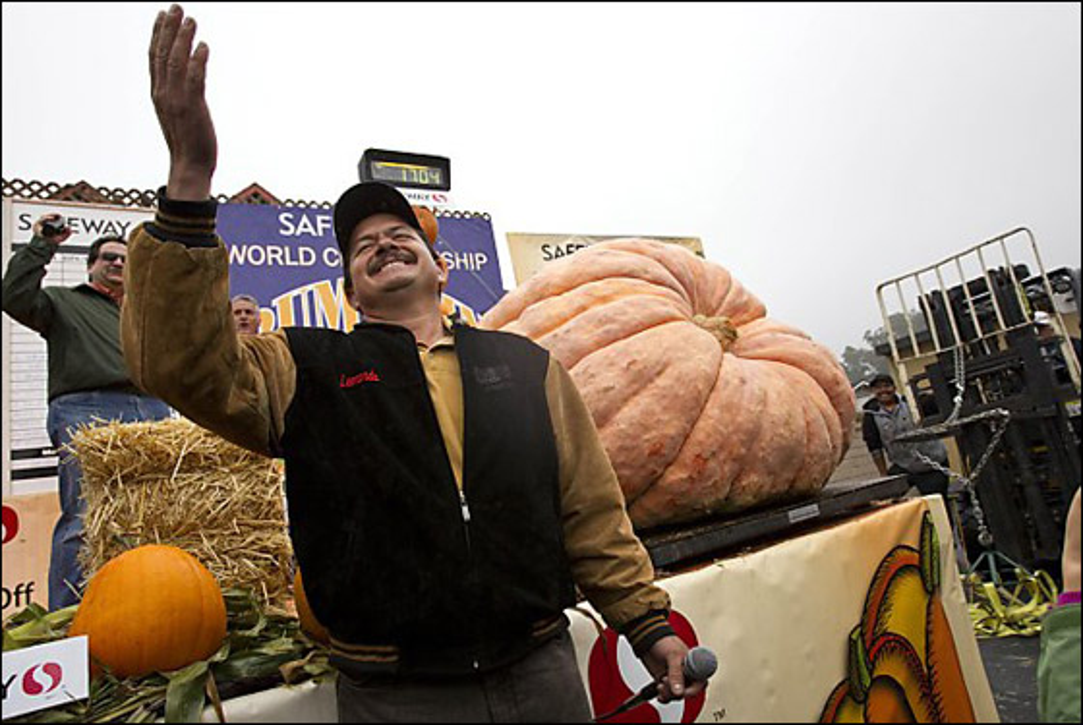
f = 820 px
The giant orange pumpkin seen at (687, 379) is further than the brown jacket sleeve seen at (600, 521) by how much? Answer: about 0.80 m
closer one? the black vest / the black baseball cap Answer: the black vest
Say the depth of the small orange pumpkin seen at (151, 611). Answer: about 1.64 m
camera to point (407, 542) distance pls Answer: about 1.41 m
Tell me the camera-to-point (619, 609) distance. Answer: about 1.63 m
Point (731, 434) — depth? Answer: about 2.50 m
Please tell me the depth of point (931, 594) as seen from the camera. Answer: about 2.56 m
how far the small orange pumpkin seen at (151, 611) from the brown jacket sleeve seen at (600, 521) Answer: about 0.92 m
